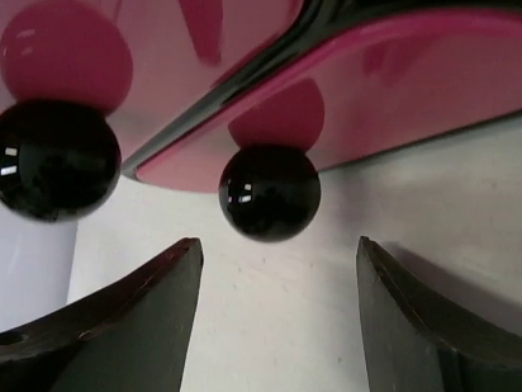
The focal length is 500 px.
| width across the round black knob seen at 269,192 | 0.030 meters. |
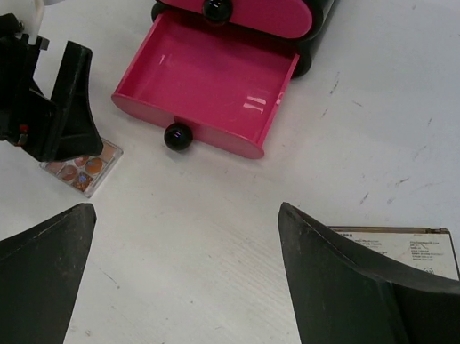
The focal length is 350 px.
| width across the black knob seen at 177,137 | 0.029 meters. |
